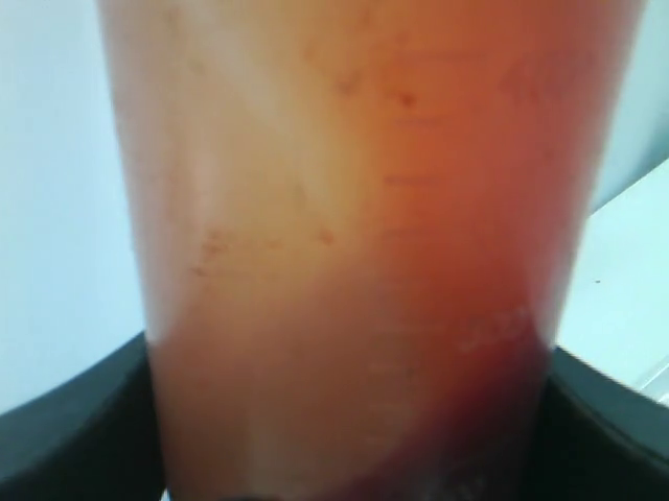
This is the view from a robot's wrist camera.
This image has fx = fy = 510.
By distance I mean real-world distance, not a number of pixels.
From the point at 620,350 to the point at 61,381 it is 16 in.
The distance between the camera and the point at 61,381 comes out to 16 in.
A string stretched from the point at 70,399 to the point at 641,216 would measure 19 in.
